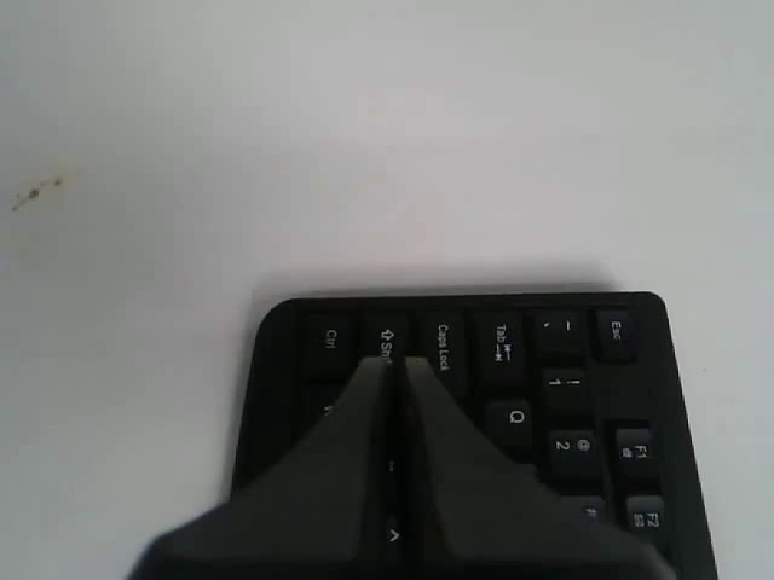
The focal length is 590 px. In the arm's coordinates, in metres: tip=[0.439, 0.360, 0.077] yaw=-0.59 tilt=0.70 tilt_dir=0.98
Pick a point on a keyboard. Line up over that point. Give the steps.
Keyboard: at (565, 377)
Going straight down, the gripper lands at: (383, 450)
Error right in the image ≈ 0.058 m
Error up in the image ≈ 0.023 m
Image right, in the arm's axes = (cos(yaw), sin(yaw)) = (cos(-0.59), sin(-0.59)) = (0.831, -0.556)
Image up, in the arm's axes = (-sin(yaw), cos(yaw)) = (0.556, 0.831)
Move = error right * image right + error up * image up = 0.058 * (0.831, -0.556) + 0.023 * (0.556, 0.831) = (0.061, -0.013) m
New position = tip + move = (0.439, 0.360) + (0.061, -0.013) = (0.500, 0.347) m
Length of the move = sqrt(0.061^2 + (-0.013)^2) = 0.062 m
Lined up already (within 0.02 m)? 0.062 >= 0.02, so no
